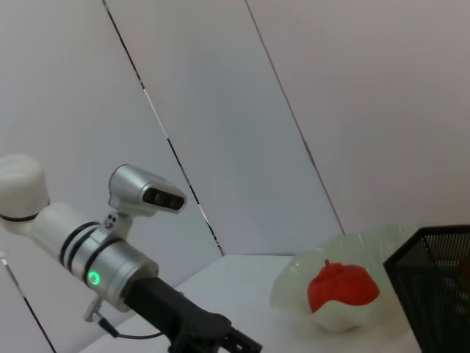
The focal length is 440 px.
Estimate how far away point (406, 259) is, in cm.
41.8
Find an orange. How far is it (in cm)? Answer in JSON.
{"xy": [341, 289], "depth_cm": 52.5}
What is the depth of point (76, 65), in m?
0.923
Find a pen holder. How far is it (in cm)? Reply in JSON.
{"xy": [434, 287], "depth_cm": 36.7}
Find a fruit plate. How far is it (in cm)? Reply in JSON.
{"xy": [352, 251], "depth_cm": 65.2}
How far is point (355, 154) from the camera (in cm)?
63.1
